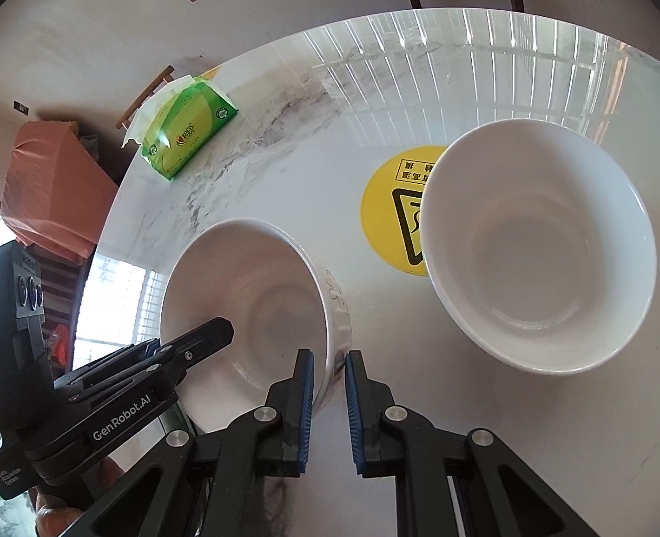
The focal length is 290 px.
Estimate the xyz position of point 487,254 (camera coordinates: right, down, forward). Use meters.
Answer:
(0.090, -0.009, 0.147)

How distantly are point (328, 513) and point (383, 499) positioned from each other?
0.042 metres

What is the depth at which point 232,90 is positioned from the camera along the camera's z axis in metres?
0.358

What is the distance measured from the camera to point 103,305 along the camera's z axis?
14.17 inches

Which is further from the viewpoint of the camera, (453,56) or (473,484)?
(453,56)

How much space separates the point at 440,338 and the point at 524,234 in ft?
0.260

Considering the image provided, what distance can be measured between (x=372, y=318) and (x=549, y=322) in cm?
10.9

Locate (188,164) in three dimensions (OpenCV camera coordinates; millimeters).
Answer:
(-190, -143, 337)

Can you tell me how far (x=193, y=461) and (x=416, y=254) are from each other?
6.22 inches

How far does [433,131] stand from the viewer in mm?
193

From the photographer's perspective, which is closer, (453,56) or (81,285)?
(453,56)

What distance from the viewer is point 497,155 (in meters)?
0.116

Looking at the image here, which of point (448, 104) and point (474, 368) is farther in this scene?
point (448, 104)

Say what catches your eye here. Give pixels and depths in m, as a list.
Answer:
- yellow sticker (395,211): 0.187 m

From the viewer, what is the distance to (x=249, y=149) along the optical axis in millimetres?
281

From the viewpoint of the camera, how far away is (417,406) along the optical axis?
145mm

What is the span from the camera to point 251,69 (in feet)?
1.178

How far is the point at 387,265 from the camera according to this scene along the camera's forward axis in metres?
0.179
